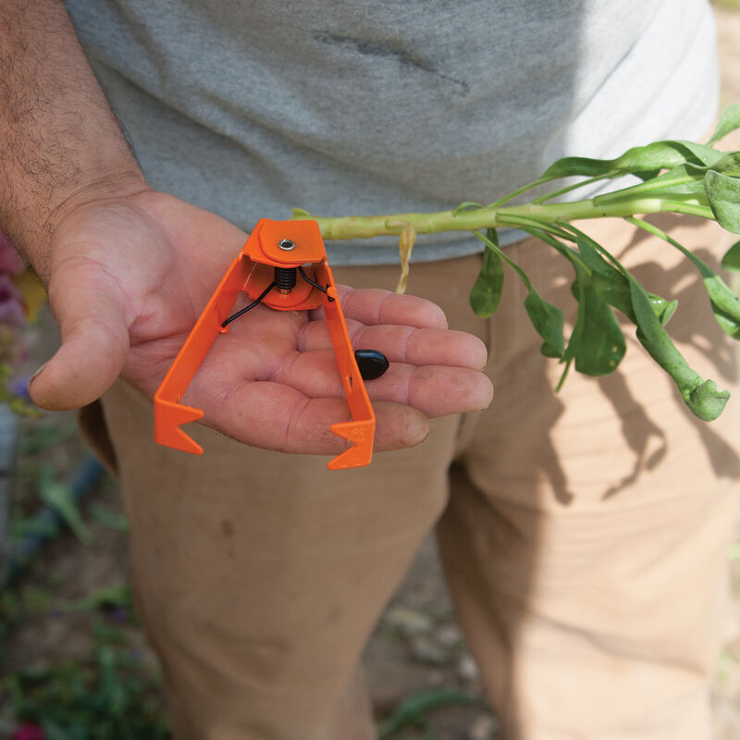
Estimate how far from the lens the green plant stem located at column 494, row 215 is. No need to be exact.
About 20 in.
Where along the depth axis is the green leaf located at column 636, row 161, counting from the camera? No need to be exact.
About 19 in.
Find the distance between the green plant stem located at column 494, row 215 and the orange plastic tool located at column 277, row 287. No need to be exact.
About 4 in.
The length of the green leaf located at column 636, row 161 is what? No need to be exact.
About 3 in.
